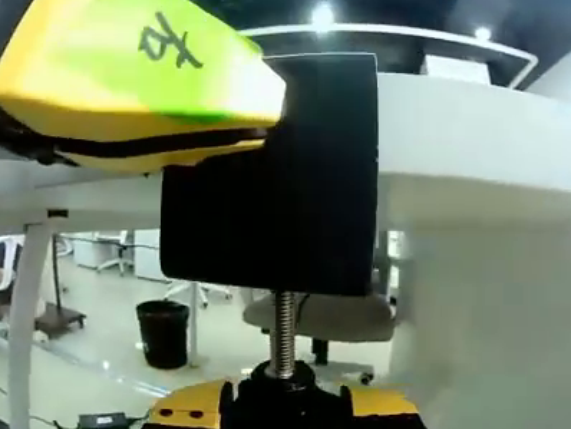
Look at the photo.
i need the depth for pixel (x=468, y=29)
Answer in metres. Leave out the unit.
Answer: 2.31
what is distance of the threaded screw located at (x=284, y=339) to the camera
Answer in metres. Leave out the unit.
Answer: 0.08
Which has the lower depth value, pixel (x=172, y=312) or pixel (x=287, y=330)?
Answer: pixel (x=287, y=330)
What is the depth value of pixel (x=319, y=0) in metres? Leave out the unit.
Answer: 2.43
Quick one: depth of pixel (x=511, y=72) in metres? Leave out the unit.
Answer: 2.69
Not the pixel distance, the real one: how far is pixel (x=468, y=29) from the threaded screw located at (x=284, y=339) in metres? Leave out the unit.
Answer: 3.56
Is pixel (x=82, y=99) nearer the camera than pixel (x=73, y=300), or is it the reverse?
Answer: pixel (x=82, y=99)
